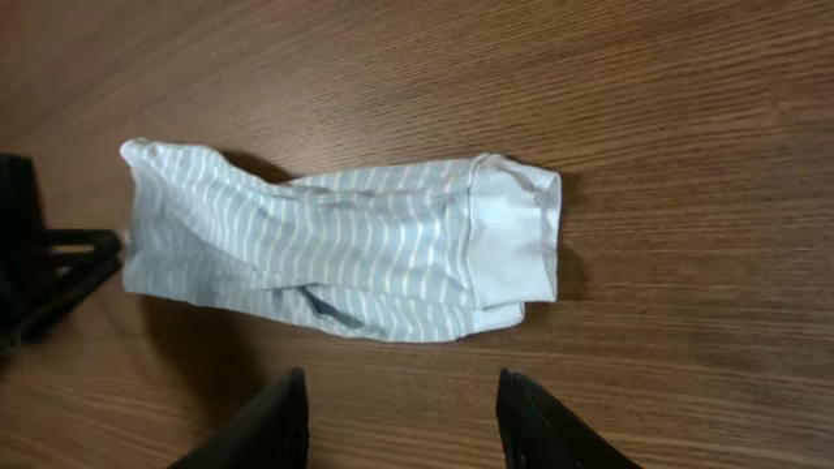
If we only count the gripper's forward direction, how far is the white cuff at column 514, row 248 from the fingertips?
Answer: 0.104 metres
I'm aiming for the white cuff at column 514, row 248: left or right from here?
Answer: right
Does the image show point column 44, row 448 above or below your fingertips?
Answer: below
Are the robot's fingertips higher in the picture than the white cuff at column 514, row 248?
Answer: no
